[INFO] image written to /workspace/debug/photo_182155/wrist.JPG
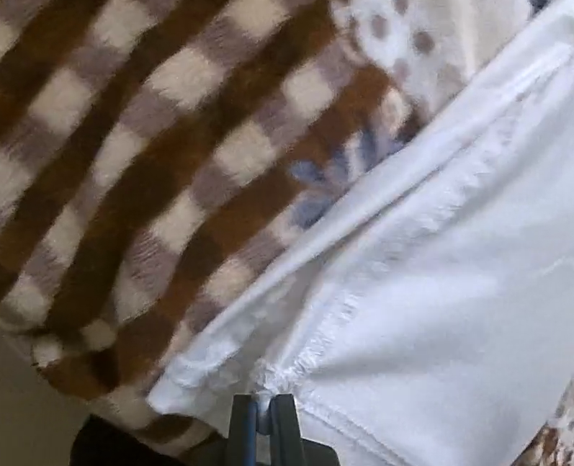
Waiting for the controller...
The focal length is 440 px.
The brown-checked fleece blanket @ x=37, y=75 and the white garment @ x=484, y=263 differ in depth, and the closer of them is the brown-checked fleece blanket.
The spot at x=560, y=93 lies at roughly 7.4 inches from the camera.
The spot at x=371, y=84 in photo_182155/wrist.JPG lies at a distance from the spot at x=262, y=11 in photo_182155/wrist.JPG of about 1.8 inches.
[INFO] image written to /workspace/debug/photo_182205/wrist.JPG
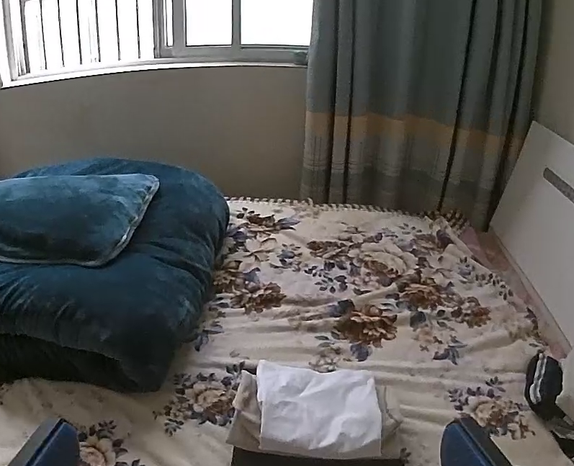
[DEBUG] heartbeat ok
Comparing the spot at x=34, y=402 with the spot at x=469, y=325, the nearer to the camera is the spot at x=34, y=402.
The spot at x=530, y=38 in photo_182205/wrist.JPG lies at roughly 60.4 inches from the camera.
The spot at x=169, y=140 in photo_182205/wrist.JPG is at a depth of 75.0 inches.
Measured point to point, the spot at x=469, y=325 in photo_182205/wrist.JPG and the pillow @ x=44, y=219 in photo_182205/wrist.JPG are 47.7 inches apart.
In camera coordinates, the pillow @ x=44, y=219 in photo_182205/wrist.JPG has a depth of 42.0 inches.
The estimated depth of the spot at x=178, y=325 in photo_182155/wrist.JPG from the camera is 4.8 inches.
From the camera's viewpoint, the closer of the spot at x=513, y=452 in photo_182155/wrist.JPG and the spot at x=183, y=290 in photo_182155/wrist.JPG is the spot at x=183, y=290 in photo_182155/wrist.JPG.
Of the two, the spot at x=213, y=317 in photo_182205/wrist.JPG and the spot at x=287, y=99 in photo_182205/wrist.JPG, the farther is the spot at x=287, y=99 in photo_182205/wrist.JPG.
